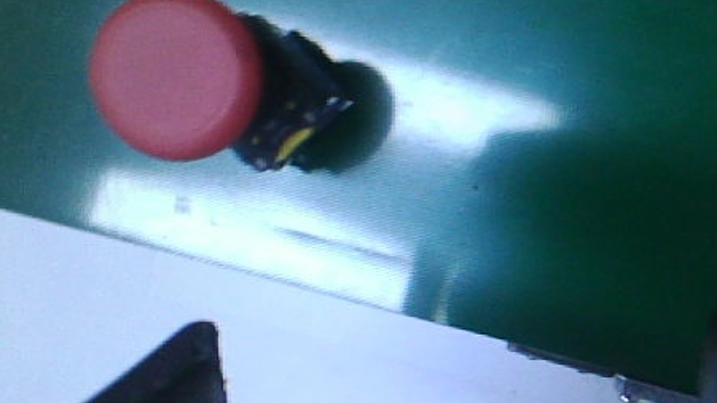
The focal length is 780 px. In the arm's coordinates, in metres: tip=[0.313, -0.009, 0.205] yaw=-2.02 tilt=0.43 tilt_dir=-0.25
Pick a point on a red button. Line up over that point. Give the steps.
Red button: at (176, 70)
Going straight down, the gripper lands at: (513, 291)
Gap right in the picture ≈ -0.071 m
Gap up in the picture ≈ 0.058 m
Picture right, in the arm's axes = (cos(yaw), sin(yaw)) = (cos(-2.02), sin(-2.02)) = (-0.434, -0.901)
Picture up, in the arm's axes = (-sin(yaw), cos(yaw)) = (0.901, -0.434)
Move = gap right * picture right + gap up * picture up = -0.071 * (-0.434, -0.901) + 0.058 * (0.901, -0.434) = (0.083, 0.039) m
Goal = tip + move = (0.313, -0.009) + (0.083, 0.039) = (0.396, 0.030) m
Length of the move = sqrt(0.083^2 + 0.039^2) = 0.092 m
Already lined up (within 0.02 m)? 0.092 >= 0.02, so no
